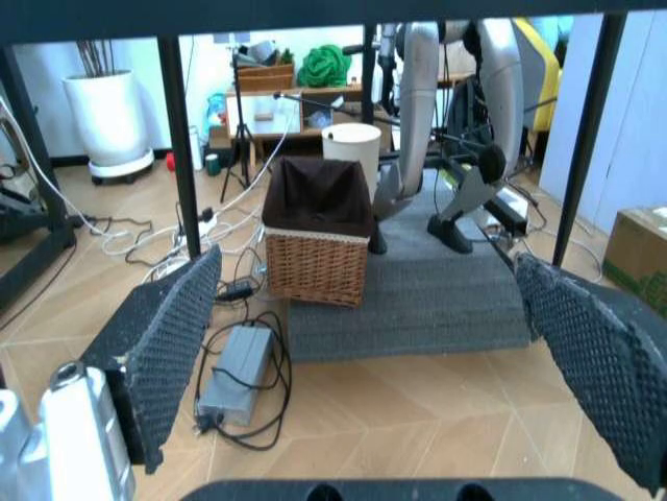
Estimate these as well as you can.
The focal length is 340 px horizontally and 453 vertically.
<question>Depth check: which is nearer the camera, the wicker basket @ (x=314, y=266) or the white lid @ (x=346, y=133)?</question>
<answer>wicker basket</answer>
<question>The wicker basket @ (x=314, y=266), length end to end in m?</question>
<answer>0.29</answer>
